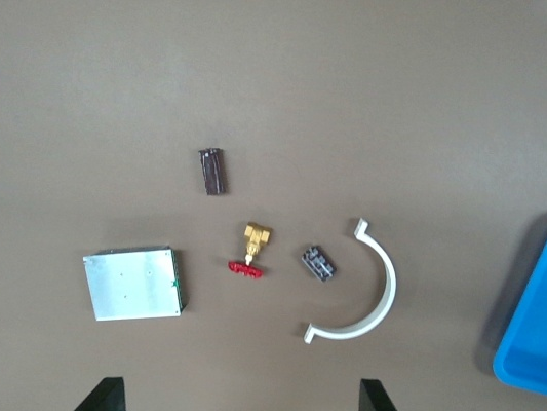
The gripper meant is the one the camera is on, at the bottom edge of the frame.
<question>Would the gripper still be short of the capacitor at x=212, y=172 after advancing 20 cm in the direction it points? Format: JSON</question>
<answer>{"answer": true}</answer>
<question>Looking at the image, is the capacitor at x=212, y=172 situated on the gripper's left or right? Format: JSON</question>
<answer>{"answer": "left"}</answer>
